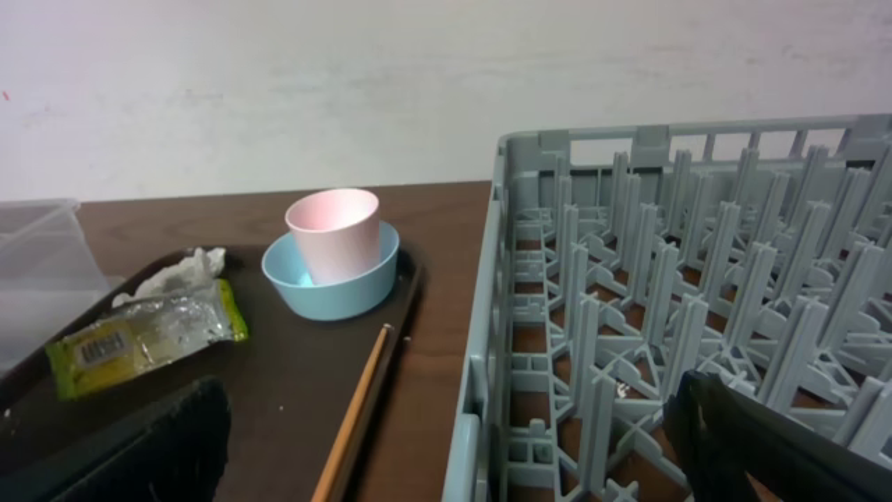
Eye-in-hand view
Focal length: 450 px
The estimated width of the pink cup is 0.065 m.
